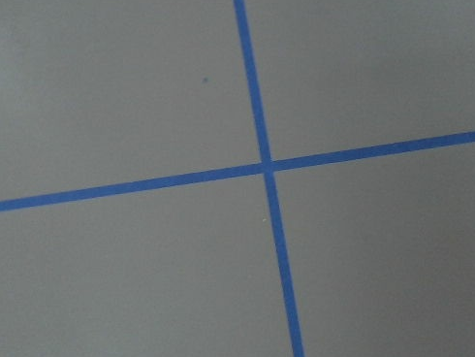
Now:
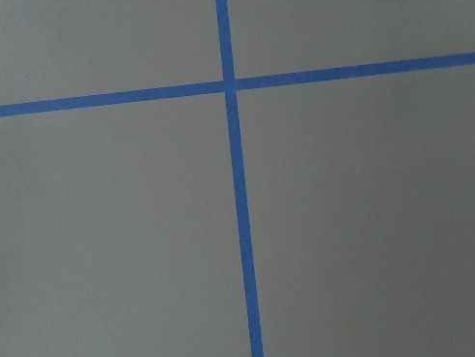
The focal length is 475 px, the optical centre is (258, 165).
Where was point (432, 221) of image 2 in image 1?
[414, 317]
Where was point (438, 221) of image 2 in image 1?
[419, 316]
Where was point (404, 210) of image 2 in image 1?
[388, 309]
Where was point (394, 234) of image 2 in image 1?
[380, 332]
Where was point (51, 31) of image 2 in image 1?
[44, 172]
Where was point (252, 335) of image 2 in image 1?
out of view
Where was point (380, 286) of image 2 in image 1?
out of view
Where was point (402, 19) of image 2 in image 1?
[369, 133]
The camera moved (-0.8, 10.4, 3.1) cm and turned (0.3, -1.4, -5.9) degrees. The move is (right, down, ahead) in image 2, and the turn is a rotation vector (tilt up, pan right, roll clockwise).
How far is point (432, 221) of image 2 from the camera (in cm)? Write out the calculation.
Match in image 1: (414, 317)
Lens distortion: small
Without the rotation = (414, 317) rotated by (-0.3, 1.4, 5.9) degrees = (410, 337)
Shift in y = 337 - 221 = 116 px
Pixels from centre = 337 - 165 = 172 px
Depth = (focal length * move down - pixels from centre * move ahead) / shift = (475 * 10.4 - 172 * 3.1) / 116 = (4940 - 533.2) / 116 = 4406.8 / 116 = 38.0 cm
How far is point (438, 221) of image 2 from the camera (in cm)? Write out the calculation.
Match in image 1: (419, 316)
Lens distortion: small
Without the rotation = (419, 316) rotated by (-0.3, 1.4, 5.9) degrees = (416, 337)
Shift in y = 337 - 221 = 116 px
Pixels from centre = 337 - 165 = 172 px
Depth = (focal length * move down - pixels from centre * move ahead) / shift = (475 * 10.4 - 172 * 3.1) / 116 = (4940 - 533.2) / 116 = 4406.8 / 116 = 38.0 cm
